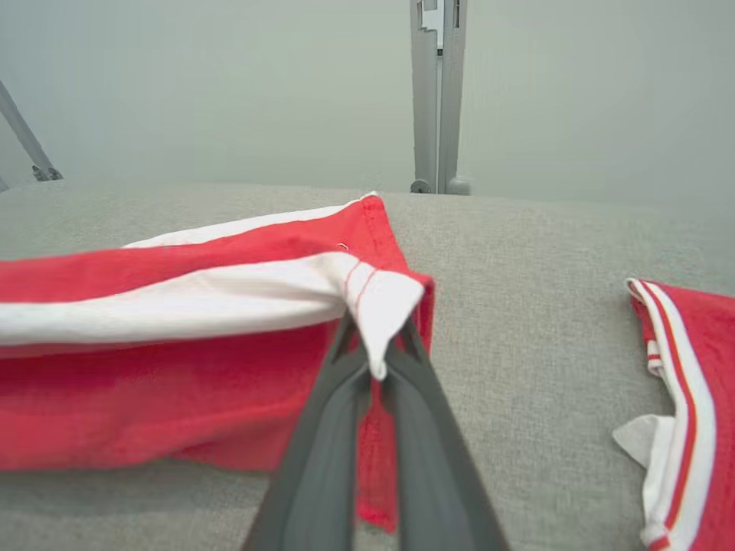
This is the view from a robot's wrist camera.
Quick one: depth of the point at 687,202? No need to be exact.
570 mm
camera to the point at 660,343 distance pls
No need to be exact.
200 mm
Which is nearest the camera out of the point at 467,348 and the point at 598,514?
the point at 598,514
In this image, which is closer: the point at 719,151 or the point at 214,132?
the point at 719,151
Camera distance of the point at 421,100? No need to be exact.
601 mm
How far is the point at 214,132 located from the point at 467,348? No need to be exact.
725 mm
How far is the point at 660,343 from the point at 421,100? No need to be exact.
514 mm
